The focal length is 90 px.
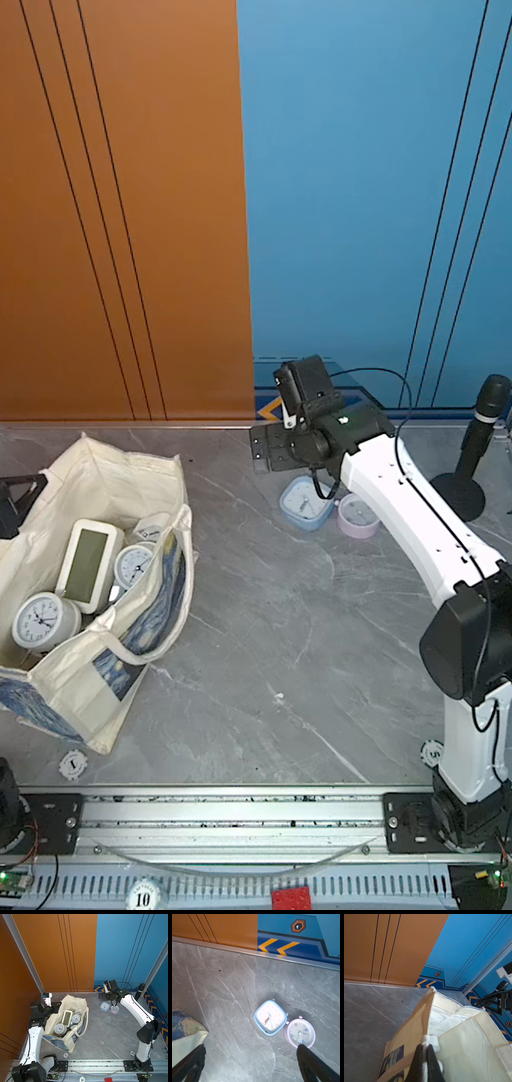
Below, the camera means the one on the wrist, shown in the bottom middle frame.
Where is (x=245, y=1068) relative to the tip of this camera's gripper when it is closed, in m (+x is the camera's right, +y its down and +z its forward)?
(-0.030, 0.162, 0.208)

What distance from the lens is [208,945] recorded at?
435 millimetres

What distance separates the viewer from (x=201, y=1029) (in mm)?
318

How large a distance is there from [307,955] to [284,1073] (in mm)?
420

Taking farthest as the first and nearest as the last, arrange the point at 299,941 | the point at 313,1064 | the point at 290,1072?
the point at 299,941 → the point at 290,1072 → the point at 313,1064

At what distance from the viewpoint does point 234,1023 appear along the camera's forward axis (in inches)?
13.39

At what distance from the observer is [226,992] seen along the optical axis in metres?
0.371

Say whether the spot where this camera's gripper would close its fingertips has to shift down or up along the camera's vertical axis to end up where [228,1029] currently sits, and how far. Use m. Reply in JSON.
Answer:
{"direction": "down", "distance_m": 0.056}

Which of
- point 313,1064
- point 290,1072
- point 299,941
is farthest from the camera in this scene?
point 299,941

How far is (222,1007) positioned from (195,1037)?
0.124 m

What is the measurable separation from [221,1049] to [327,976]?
0.471 m

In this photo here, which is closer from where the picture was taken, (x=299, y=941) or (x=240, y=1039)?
(x=240, y=1039)

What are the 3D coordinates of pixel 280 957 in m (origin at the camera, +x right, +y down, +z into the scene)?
(0.106, -0.163, 0.410)

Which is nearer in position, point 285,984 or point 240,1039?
point 240,1039

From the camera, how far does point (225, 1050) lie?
0.318 meters

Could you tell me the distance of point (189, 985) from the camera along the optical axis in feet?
1.247

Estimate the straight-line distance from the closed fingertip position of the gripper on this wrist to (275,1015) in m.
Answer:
0.224

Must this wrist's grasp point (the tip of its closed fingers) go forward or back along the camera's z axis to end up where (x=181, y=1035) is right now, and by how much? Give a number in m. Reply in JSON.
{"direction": "forward", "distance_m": 0.145}

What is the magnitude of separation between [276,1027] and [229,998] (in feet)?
0.649

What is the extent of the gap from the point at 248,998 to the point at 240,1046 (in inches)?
6.32

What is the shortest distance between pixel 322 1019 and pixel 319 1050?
3.76 inches

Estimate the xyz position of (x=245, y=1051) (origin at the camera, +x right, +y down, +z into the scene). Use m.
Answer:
(-0.036, 0.166, 0.316)

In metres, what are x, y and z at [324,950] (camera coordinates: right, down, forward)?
(0.262, -0.169, 0.372)

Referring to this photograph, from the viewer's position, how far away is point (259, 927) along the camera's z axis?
34.0 cm

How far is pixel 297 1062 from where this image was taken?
308 mm

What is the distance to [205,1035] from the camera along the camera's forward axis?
326 millimetres
